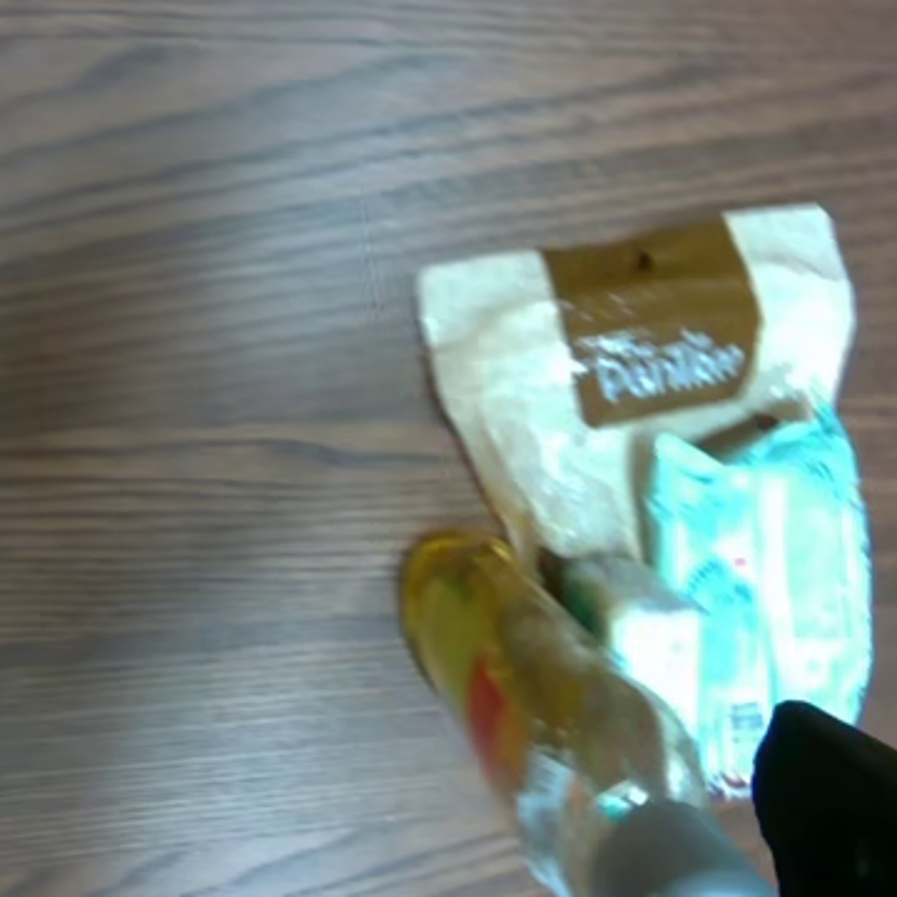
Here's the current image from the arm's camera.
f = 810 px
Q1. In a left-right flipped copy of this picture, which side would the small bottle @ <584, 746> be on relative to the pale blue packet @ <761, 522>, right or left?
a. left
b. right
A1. b

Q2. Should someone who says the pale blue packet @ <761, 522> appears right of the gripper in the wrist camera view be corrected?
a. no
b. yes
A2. a

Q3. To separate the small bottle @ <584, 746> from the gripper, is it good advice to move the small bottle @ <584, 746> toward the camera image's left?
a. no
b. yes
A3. a

